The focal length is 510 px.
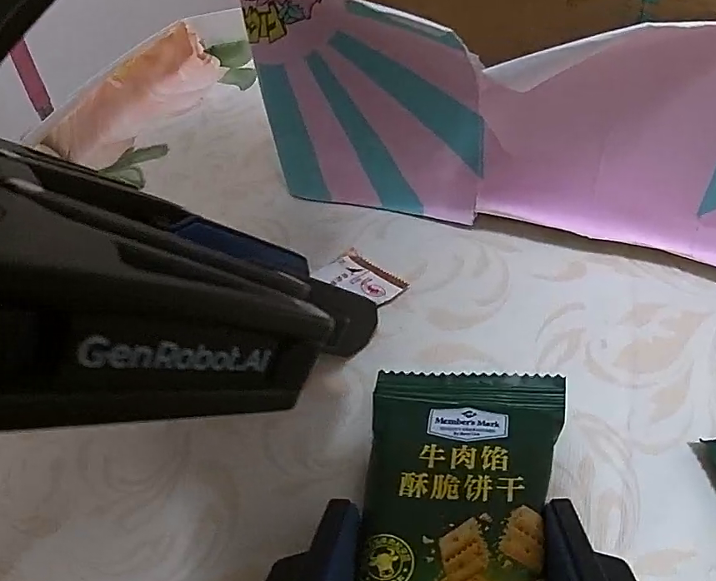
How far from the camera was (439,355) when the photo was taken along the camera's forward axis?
15.1 cm

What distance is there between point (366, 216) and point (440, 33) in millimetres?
90

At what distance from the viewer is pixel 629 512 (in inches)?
4.25

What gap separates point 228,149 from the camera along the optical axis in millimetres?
263

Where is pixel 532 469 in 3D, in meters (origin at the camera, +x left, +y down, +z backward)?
(-0.041, 0.042, -0.111)

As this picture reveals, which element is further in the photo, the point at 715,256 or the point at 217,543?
the point at 715,256

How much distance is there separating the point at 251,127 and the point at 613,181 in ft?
0.64

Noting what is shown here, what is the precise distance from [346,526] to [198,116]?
0.909 ft

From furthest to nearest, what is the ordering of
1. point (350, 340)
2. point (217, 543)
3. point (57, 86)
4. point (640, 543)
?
1. point (57, 86)
2. point (350, 340)
3. point (217, 543)
4. point (640, 543)

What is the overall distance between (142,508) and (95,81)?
11.54 inches

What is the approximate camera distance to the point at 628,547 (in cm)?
10.2

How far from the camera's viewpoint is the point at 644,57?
0.363 ft

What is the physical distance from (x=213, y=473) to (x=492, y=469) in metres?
0.08

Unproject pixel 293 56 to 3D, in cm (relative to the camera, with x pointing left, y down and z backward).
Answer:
(2.5, -8.2, -16.4)

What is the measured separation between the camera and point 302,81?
171 millimetres

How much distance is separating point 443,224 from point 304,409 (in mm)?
89

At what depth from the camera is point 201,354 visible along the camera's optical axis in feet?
0.24

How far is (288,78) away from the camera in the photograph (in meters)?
0.17

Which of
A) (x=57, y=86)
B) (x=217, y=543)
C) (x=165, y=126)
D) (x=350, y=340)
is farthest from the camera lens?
(x=57, y=86)

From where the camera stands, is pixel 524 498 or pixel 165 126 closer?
pixel 524 498

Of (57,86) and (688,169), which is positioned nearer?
(688,169)

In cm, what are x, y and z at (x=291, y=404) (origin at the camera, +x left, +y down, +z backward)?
(1.3, 2.1, -9.4)

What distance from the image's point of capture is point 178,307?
0.07 meters
